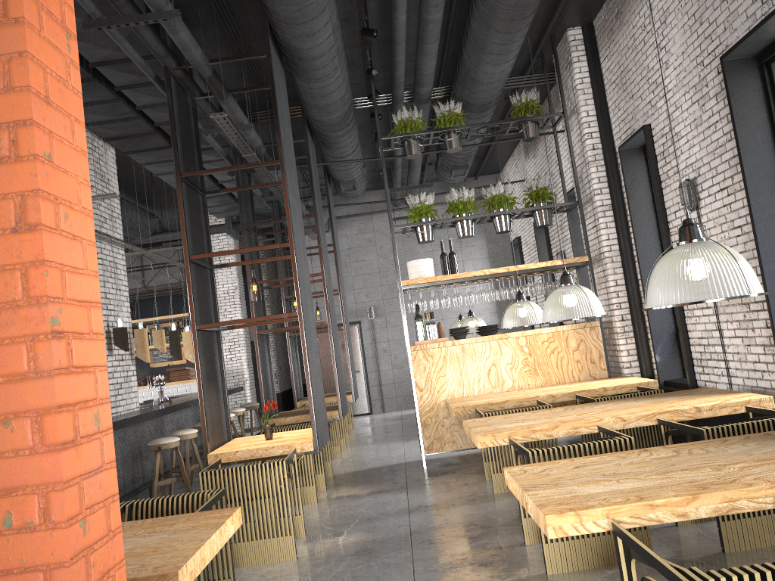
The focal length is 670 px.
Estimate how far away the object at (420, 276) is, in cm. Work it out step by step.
Edges: (408, 276), (434, 273)
Actual size ≈ 32.4 cm
Size in the image = √((434 − 408)² + (276 − 273)²) = 26 px
Distance = focal length × actual size / size in the image = 670 × 32.4 / 26 = 834.9 cm
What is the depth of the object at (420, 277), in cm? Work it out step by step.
Edges: (409, 278), (434, 275)
Actual size ≈ 32.4 cm
Size in the image = √((434 − 409)² + (278 − 275)²) = 25 px
Distance = focal length × actual size / size in the image = 670 × 32.4 / 25 = 868.3 cm
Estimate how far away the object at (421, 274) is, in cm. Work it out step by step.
Edges: (408, 275), (435, 273)
Actual size ≈ 32.8 cm
Size in the image = √((435 − 408)² + (275 − 273)²) = 27 px
Distance = focal length × actual size / size in the image = 670 × 32.8 / 27 = 813.9 cm
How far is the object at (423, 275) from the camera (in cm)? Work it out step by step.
Edges: (408, 276), (434, 273)
Actual size ≈ 33.0 cm
Size in the image = √((434 − 408)² + (276 − 273)²) = 26 px
Distance = focal length × actual size / size in the image = 670 × 33.0 / 26 = 850.4 cm
